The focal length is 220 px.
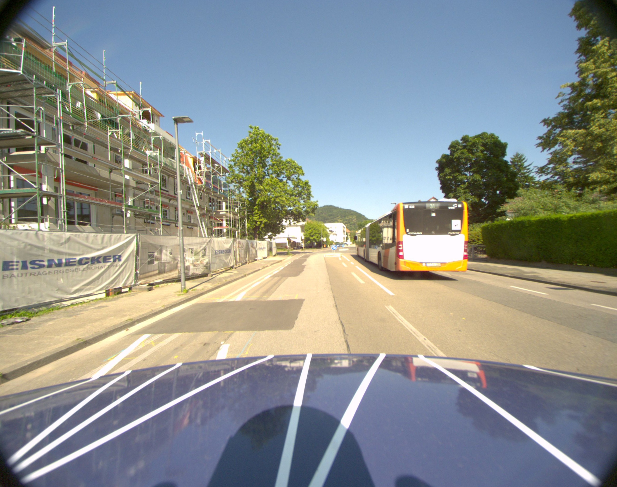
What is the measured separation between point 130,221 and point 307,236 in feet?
164

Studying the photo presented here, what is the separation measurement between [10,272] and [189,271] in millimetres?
5002

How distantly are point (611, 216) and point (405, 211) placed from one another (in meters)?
7.63

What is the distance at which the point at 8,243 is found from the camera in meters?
4.62

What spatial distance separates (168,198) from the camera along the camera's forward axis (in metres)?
17.9

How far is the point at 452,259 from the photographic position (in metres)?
7.36

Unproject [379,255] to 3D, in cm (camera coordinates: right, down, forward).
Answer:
(367, 48, 1135)

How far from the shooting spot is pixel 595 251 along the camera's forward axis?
27.6 ft

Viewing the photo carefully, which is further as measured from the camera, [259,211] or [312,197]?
[312,197]

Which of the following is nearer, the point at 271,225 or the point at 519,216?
the point at 519,216

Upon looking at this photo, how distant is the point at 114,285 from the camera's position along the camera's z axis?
22.5 feet

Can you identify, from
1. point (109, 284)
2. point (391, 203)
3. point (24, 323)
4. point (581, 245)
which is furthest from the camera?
point (391, 203)

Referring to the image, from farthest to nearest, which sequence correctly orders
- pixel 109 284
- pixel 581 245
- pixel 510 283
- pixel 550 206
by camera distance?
1. pixel 550 206
2. pixel 581 245
3. pixel 510 283
4. pixel 109 284

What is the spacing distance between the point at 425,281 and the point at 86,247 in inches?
445

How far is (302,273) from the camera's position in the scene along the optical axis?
1223cm

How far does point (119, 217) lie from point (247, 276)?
30.1 ft

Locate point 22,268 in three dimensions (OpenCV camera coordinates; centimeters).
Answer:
(-645, 51, 487)

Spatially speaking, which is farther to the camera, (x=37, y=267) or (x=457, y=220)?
(x=457, y=220)

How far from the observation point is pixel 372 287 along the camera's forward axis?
7.73 metres

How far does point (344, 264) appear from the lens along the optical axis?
16.3 meters

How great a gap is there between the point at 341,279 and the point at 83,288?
8.47m

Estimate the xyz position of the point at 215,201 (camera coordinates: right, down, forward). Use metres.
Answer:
(-10.61, -5.06, 24.49)

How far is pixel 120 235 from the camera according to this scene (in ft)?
39.5
